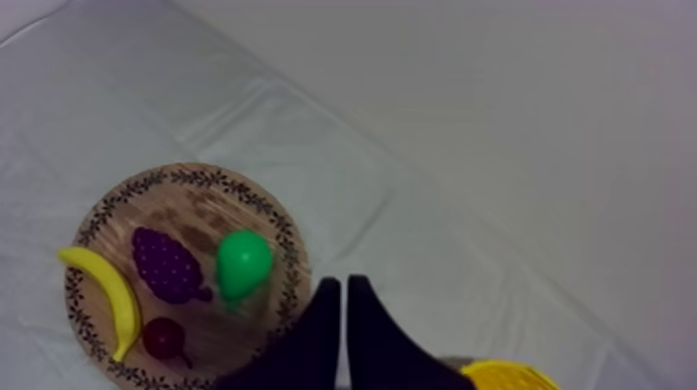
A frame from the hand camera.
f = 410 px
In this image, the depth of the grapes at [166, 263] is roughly 15.4 inches.
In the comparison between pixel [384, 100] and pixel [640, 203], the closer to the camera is pixel [640, 203].
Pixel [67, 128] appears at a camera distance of 18.8 inches.
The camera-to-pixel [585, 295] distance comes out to 21.6 inches.
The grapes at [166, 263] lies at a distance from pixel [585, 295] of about 23.1 inches.
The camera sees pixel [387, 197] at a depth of 22.2 inches.
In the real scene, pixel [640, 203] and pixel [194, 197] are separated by 22.8 inches, point to point.
